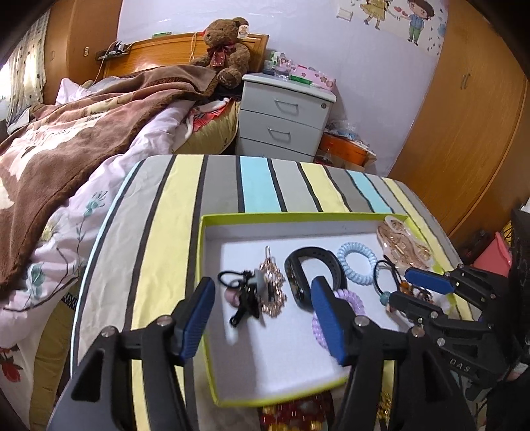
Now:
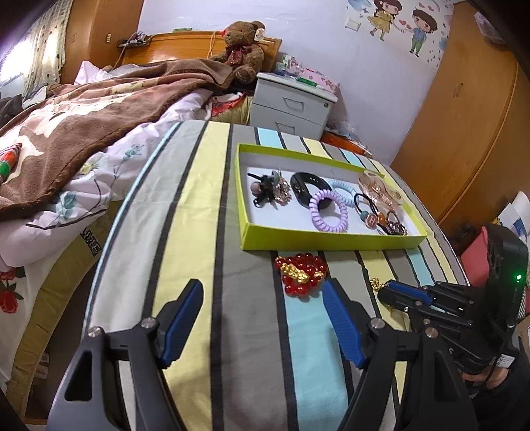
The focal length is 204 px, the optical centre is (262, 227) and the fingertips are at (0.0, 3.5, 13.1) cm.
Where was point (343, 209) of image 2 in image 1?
[359, 299]
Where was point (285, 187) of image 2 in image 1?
[277, 282]
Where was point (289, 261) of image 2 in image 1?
[279, 419]
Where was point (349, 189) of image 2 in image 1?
[367, 253]
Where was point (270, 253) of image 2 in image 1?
[257, 409]
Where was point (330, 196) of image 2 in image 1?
[342, 286]
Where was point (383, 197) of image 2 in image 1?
[409, 259]
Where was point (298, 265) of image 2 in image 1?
[291, 423]
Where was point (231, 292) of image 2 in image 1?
out of view
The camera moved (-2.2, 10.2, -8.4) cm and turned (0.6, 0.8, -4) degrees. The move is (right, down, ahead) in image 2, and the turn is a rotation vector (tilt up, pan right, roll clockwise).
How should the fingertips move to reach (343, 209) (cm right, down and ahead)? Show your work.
Same point in image 1: (359, 299)
Lens distortion: too large to triangulate
Depth by eye ≈ 23.5 cm
Right of the camera ≈ 10.0 cm
Down from the camera ≈ -2.3 cm
From the fingertips = (right, down, depth) − fingertips = (10.0, -2.3, 23.5) − (0.0, 3.5, 13.1) = (10.0, -5.8, 10.4) cm
Would closing now pinch that exact spot? no
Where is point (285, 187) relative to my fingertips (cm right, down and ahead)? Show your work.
Same point in image 1: (277, 282)
Lens distortion: small
Corrected for the turn = (277, 282) rotated by (-0.6, -0.8, 4) degrees = (270, 285)
Parallax in y = 285 − 187 = 98 px
Pixels from centre = 285 − 227 = 58 px
Depth = (focal length × move down − pixels from centre × move ahead) ÷ parallax = (204 × 10.2 − 58 × (-8.4)) ÷ 98 = (2080.8 − (-487.2)) ÷ 98 = 2568 ÷ 98 = 26.2 cm
Right of the camera ≈ 3.1 cm
Down from the camera ≈ -5.3 cm
From the fingertips = (right, down, depth) − fingertips = (3.1, -5.3, 26.2) − (0.0, 3.5, 13.1) = (3.1, -8.8, 13.1) cm
Would closing now pinch that exact spot? no
